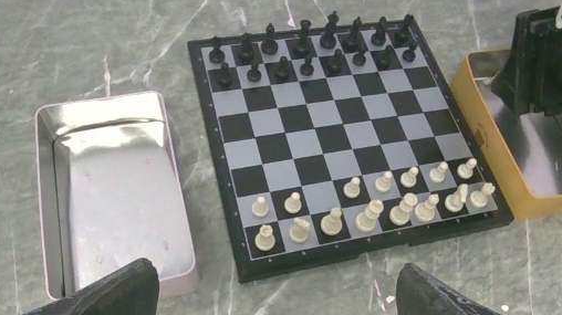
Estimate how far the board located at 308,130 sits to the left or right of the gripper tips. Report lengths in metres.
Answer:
Roughly 0.017 m right for the board located at 308,130.
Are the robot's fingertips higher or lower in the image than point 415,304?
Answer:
In the image, the robot's fingertips appear higher than point 415,304.
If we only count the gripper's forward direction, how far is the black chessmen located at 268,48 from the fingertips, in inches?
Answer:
The black chessmen located at 268,48 is 15.8 in ahead.
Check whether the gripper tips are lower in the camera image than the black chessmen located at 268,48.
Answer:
Yes.
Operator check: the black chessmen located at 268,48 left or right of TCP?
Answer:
From what I can see, left.
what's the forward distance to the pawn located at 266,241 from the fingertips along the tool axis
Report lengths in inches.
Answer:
The pawn located at 266,241 is 6.7 in ahead.
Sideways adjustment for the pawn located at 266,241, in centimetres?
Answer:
Maybe 2.2 cm left.
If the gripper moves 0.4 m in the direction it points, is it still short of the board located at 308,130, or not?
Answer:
no
